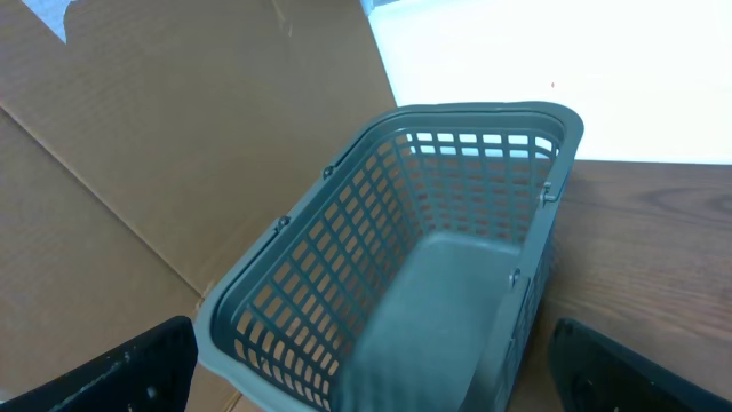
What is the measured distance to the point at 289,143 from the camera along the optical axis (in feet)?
2.071

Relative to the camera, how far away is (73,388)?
61 millimetres

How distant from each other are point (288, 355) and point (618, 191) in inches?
24.46

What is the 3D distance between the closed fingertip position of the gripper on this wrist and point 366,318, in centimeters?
52.8

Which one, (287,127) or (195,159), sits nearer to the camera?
(195,159)

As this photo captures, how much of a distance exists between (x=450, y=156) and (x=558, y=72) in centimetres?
29.2

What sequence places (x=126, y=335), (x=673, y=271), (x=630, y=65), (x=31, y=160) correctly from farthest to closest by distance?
(x=630, y=65), (x=673, y=271), (x=126, y=335), (x=31, y=160)

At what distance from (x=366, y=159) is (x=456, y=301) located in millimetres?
268

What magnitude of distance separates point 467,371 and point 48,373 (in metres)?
0.502

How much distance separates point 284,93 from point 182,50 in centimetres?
17.1

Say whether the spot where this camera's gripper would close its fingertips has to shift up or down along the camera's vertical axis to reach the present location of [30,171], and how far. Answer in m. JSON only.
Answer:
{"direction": "up", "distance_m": 0.069}

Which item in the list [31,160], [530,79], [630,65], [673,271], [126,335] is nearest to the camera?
[31,160]

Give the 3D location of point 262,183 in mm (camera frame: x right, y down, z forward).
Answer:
(-170, -37, 597)

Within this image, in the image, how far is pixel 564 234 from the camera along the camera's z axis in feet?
2.088

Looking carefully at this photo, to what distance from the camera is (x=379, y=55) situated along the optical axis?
2.640 feet

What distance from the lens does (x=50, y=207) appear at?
387mm

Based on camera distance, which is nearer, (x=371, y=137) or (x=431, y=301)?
(x=371, y=137)

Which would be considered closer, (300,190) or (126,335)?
(126,335)

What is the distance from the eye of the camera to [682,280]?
0.511 meters

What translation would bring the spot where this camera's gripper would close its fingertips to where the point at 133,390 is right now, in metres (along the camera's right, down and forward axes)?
(-0.046, 0.003, -0.021)

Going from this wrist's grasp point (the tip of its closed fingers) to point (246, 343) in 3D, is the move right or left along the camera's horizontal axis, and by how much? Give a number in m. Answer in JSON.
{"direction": "left", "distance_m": 0.132}

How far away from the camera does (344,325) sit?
560mm

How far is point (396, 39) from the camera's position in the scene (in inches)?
30.73

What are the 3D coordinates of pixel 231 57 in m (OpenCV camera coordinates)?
(-0.196, -0.213, 0.529)

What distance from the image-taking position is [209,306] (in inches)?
14.94

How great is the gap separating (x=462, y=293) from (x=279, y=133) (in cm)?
39.8

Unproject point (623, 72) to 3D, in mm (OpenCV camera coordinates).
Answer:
(429, -225, 617)
